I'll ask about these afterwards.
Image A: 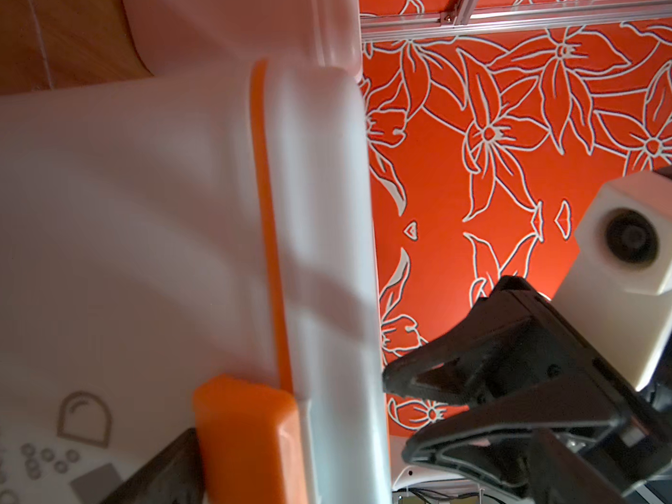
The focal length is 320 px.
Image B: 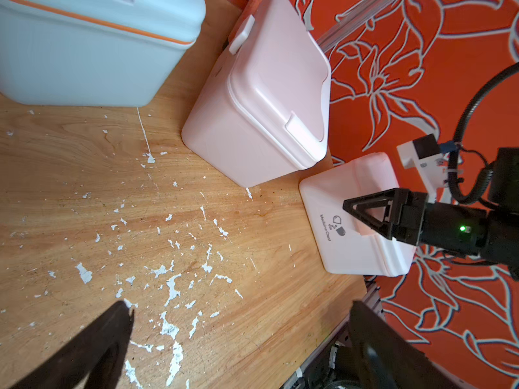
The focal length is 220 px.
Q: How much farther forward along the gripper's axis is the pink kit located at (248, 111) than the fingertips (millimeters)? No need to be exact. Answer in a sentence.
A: Along the tool axis, the pink kit located at (248, 111) sits beyond the tool tip by 182 mm.
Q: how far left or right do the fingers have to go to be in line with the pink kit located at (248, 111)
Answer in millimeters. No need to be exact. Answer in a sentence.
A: The arm's lateral step to align the jaws with the pink kit located at (248, 111) is 9 mm right.
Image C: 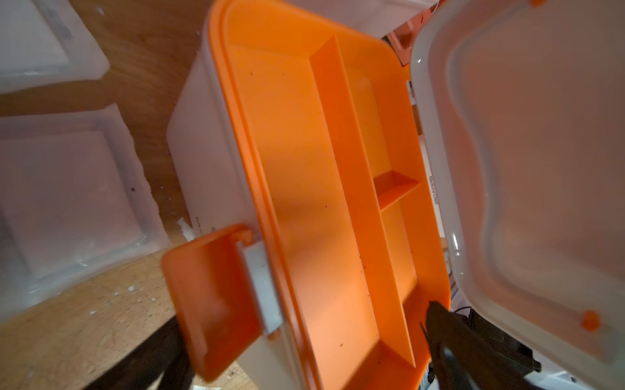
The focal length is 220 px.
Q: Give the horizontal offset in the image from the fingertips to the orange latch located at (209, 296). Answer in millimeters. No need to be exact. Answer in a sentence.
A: The left-right offset of the orange latch located at (209, 296) with respect to the end effector is 41 mm left.
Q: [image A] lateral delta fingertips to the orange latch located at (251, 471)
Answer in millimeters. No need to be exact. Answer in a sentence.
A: Compared with the fingertips, the orange latch located at (251, 471) sits off to the side by 28 mm left.
